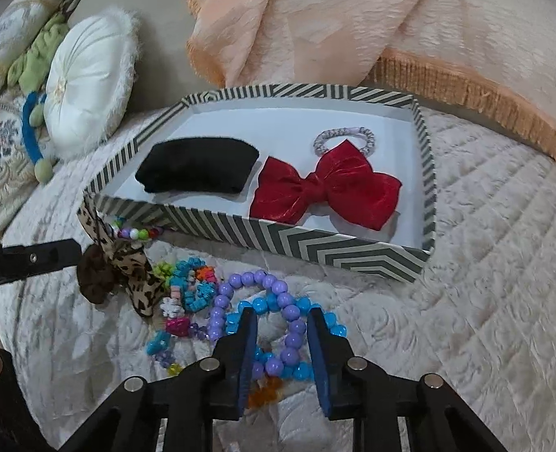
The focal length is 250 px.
### Is the black pouch @ [197, 167] further away from the camera than the striped box @ [315, 244]? Answer yes or no.
Yes.

### which one is more distant the leopard bow @ [131, 277] or the red bow @ [326, 186]
The red bow.

### what depth is the spot at [436, 252] at
Give it in cm.
Approx. 15.4 centimeters.

### Checking: how far is the red bow @ [326, 186] from the brown scrunchie @ [95, 275]? Give it in cm.
Approx. 19.1 centimeters.

### Compare the brown scrunchie @ [95, 275] with the spot at [492, 261]: which one is closer to the camera?
The spot at [492, 261].

### Tell me the distance from the viewpoint to the spot at [172, 310]. Give it in cm.
Approx. 13.7 centimeters.

